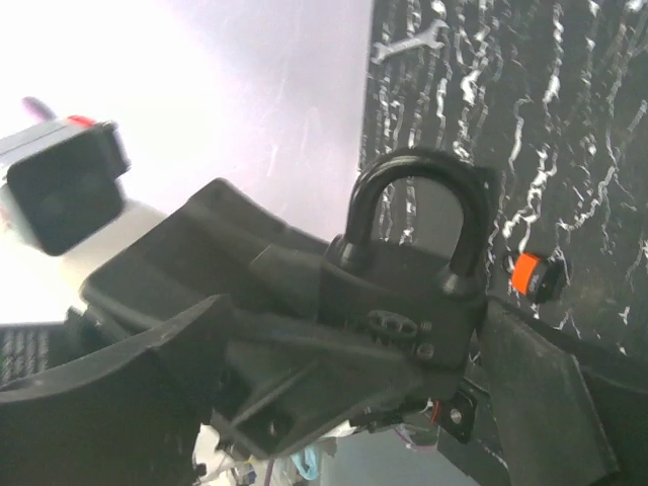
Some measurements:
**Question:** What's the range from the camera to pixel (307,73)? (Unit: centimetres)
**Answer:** ~79.2 cm

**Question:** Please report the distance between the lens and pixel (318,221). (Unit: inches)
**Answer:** ~34.2 in

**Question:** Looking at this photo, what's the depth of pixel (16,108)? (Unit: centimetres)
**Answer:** ~62.3 cm

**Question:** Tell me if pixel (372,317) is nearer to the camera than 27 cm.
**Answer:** yes

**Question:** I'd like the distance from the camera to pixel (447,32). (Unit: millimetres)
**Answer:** ~591 mm

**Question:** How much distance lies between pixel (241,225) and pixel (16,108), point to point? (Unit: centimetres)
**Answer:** ~59.4 cm

